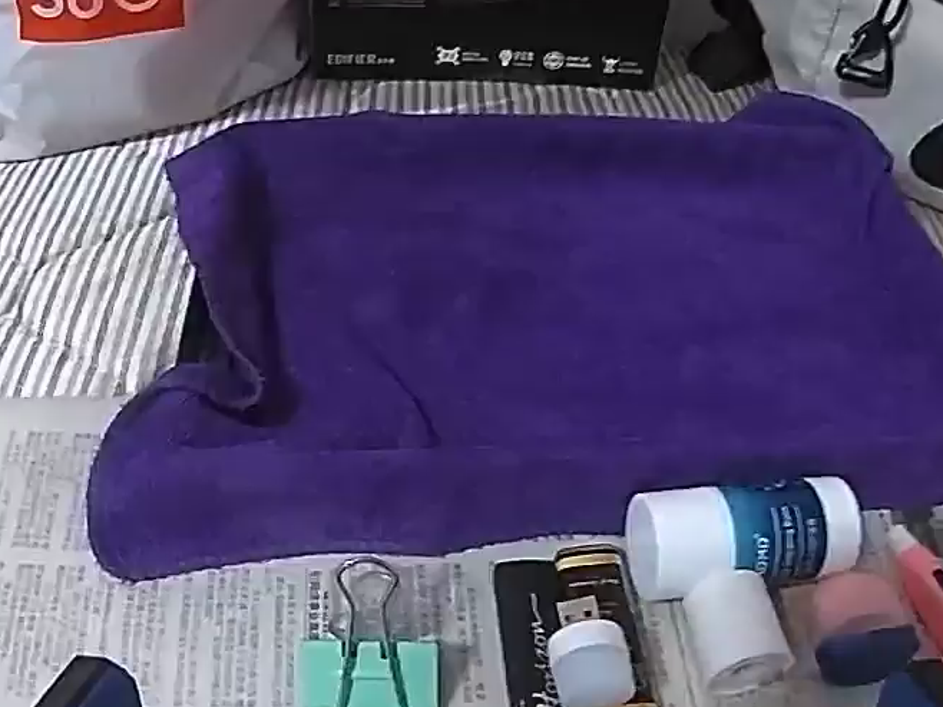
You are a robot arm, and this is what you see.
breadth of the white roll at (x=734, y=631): 1.2 inches.
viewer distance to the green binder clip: 9.9 inches.
